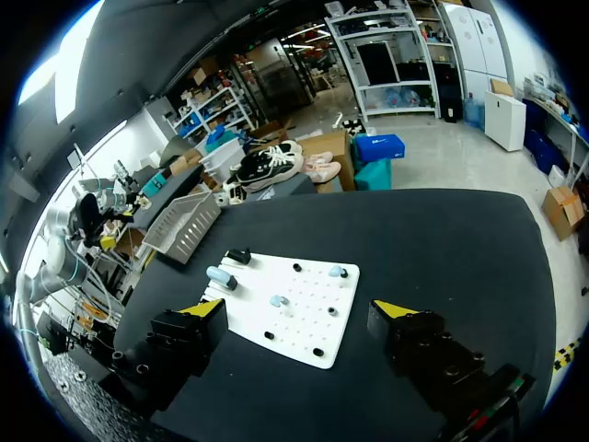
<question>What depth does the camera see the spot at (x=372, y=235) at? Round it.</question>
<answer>32 centimetres</answer>
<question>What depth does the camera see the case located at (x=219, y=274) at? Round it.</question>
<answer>33 centimetres</answer>
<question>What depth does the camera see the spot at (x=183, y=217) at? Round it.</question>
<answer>73 centimetres</answer>
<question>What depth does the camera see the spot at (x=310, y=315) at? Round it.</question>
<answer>26 centimetres</answer>
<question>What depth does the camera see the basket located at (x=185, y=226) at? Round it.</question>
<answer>48 centimetres</answer>
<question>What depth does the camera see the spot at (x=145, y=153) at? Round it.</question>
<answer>337 centimetres</answer>
